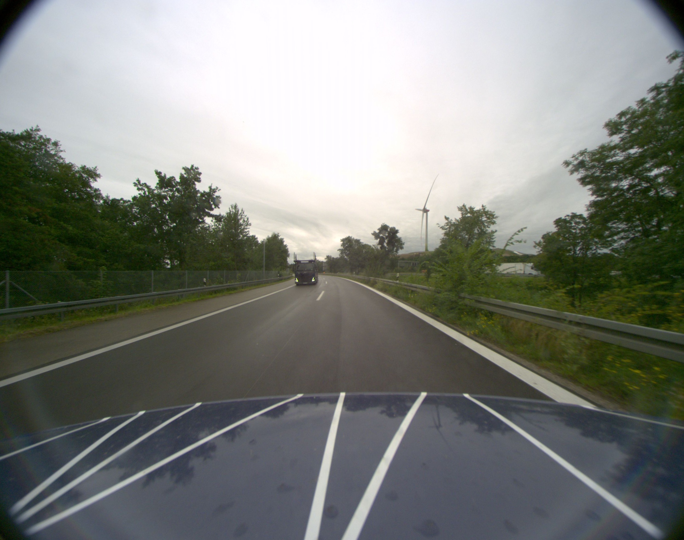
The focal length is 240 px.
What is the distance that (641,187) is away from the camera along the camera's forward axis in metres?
14.9

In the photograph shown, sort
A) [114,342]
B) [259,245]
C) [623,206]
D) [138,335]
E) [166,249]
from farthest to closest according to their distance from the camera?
[259,245] → [166,249] → [623,206] → [138,335] → [114,342]

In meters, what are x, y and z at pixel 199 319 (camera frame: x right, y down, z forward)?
(-5.60, 1.80, 9.33)

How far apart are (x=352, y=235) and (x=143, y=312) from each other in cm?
6905

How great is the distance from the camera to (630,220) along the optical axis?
15.1 m

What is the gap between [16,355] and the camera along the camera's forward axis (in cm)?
564

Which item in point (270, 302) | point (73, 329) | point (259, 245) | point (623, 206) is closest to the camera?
point (73, 329)

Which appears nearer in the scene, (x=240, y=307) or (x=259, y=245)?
(x=240, y=307)

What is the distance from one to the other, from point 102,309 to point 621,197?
29.1 meters

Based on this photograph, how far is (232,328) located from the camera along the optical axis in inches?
295

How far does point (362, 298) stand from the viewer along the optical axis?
1368 cm

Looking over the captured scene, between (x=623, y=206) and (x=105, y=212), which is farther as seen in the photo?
(x=105, y=212)

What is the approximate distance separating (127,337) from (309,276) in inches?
847

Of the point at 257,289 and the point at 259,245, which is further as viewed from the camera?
the point at 259,245

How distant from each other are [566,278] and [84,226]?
49.8 metres

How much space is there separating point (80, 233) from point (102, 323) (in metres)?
12.9

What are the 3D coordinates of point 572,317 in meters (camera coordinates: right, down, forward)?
(31.65, 6.21, 33.12)

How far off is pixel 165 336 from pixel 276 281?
3442 centimetres

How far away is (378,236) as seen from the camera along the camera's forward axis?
153 feet

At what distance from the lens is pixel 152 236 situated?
63.7 ft

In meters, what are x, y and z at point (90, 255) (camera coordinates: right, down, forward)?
(-17.78, -1.23, 16.88)

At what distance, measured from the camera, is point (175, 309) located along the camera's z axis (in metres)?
12.4

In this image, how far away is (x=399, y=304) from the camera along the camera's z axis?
1089 centimetres
